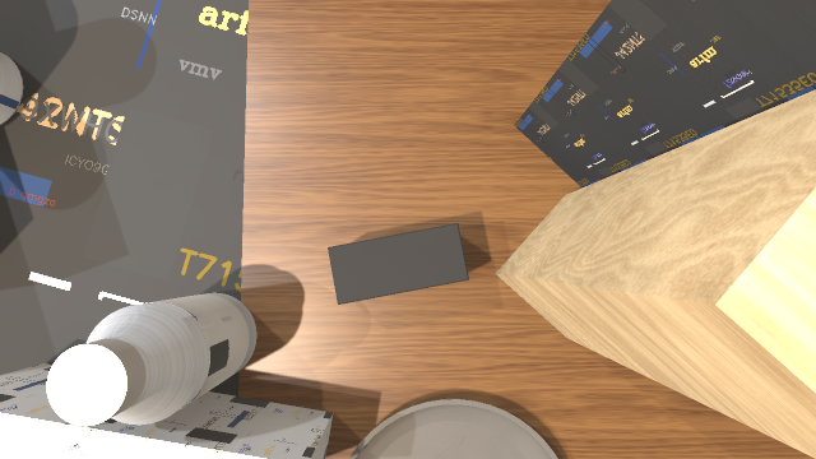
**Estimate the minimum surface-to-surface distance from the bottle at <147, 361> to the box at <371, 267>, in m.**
0.059 metres

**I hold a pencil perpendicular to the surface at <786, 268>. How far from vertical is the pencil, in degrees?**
0 deg

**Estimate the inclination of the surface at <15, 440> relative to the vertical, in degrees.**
90 deg

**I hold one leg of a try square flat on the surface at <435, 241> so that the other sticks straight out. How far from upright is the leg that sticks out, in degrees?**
0 deg

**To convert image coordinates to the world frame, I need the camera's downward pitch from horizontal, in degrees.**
86 deg

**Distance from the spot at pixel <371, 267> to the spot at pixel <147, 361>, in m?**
0.109 metres

